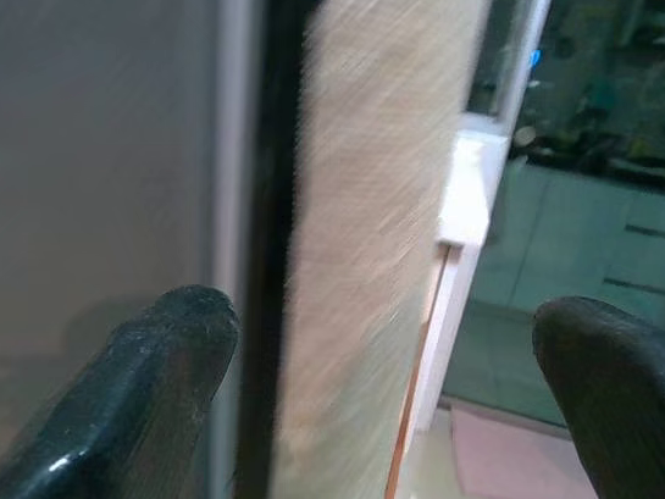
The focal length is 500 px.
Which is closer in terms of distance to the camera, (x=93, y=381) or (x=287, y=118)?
(x=93, y=381)

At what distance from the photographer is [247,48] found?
9.0 centimetres

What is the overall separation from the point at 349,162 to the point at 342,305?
0.035 metres

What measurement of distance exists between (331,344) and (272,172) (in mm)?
46

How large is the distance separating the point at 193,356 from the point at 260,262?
3.3cm

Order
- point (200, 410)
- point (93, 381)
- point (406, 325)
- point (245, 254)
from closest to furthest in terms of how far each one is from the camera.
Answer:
1. point (93, 381)
2. point (200, 410)
3. point (245, 254)
4. point (406, 325)

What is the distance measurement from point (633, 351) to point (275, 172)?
69 millimetres

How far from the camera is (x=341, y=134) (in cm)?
10.0

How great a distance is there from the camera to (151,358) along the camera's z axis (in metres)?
0.067

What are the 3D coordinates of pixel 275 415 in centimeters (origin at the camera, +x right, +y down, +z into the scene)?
(-1.5, 4.2, 12.5)

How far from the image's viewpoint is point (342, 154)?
10.2 centimetres

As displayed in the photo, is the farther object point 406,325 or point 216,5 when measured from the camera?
point 406,325

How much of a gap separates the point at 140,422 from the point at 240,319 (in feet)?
0.168

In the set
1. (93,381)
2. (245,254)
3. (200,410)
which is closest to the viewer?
(93,381)

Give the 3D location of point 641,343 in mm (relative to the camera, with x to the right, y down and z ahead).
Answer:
(45, 14, 71)

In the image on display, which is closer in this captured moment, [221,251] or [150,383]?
[150,383]

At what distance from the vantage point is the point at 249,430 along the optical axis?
0.127 m

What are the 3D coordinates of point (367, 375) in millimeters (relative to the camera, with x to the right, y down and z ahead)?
(9, 34, 135)

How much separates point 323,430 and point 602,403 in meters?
0.076

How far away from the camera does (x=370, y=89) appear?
0.099 metres

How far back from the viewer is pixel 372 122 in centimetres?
10.3

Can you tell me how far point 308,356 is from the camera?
12.0cm

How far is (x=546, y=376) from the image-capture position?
0.318 feet
